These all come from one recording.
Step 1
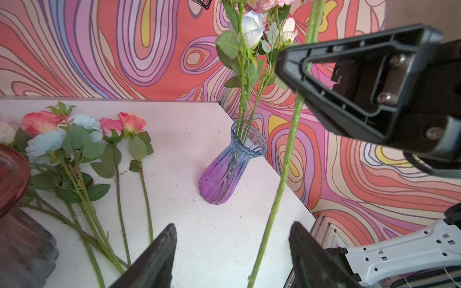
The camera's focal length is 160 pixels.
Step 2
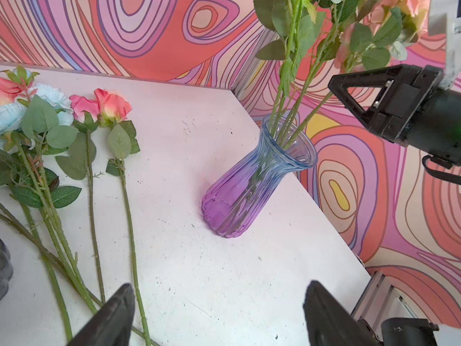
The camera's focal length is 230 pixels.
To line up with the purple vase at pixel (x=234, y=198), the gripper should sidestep right.
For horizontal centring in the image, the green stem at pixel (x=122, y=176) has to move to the right.
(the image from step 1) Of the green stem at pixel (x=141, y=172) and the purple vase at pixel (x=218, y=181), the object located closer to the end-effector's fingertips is the purple vase.
